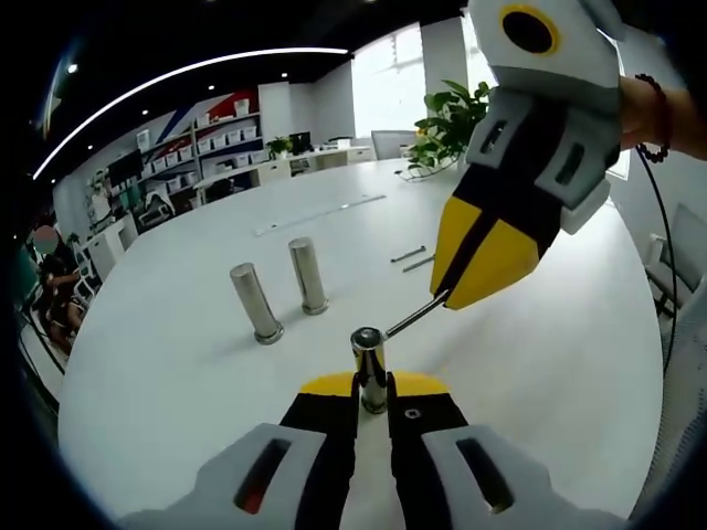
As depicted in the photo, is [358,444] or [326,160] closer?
[358,444]

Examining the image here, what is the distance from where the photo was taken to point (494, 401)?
0.114 meters

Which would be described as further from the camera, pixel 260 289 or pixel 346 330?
pixel 346 330

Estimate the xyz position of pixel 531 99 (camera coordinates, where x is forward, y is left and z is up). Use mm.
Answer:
(75, -86, 89)

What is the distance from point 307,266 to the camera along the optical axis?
177 mm

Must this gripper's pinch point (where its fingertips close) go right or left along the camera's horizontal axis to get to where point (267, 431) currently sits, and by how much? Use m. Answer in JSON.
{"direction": "left", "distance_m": 0.033}

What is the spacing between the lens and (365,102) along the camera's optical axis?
11.229ft

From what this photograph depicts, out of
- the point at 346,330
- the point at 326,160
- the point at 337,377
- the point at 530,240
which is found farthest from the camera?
the point at 326,160

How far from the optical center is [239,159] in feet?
13.367

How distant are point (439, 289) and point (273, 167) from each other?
3.014 m

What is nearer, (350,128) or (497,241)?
(497,241)

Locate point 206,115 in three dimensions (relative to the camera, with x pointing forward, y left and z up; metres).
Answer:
(3.239, 3.405, 3.245)

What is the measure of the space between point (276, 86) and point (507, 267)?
19.953 feet

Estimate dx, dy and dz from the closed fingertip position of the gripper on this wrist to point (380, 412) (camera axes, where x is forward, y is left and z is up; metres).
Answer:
(0.004, -0.004, -0.026)

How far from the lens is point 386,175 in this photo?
768mm

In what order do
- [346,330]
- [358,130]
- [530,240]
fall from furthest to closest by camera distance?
[358,130] → [346,330] → [530,240]

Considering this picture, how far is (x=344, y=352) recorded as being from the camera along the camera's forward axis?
16.2 cm

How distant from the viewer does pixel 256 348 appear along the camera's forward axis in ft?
0.545

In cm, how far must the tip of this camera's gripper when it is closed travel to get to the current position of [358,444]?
4.1

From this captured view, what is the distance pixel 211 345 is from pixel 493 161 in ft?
0.797

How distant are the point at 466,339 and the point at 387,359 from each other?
6.3cm

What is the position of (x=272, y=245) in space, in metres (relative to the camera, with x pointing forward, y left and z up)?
(0.331, 0.143, 0.035)

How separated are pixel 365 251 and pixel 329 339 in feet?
0.466

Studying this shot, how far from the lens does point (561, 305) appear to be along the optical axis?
0.568 feet

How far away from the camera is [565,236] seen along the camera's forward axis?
30.3cm

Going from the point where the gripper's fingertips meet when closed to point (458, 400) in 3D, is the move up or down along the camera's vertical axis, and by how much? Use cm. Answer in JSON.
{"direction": "down", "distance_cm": 2.2}

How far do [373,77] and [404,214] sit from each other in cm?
410.0
